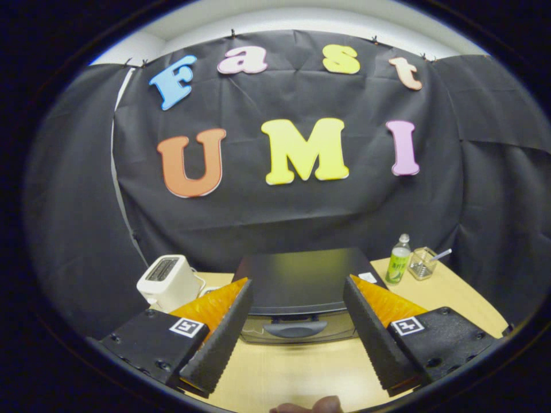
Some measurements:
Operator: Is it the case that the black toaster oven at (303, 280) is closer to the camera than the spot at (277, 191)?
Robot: Yes.
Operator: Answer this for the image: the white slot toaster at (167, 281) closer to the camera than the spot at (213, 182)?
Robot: Yes.
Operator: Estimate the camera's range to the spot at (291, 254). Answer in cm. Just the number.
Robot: 47
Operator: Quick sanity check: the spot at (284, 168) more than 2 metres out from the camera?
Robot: No.
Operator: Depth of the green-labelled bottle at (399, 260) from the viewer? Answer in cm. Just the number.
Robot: 44
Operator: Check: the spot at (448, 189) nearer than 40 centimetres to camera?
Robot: No.
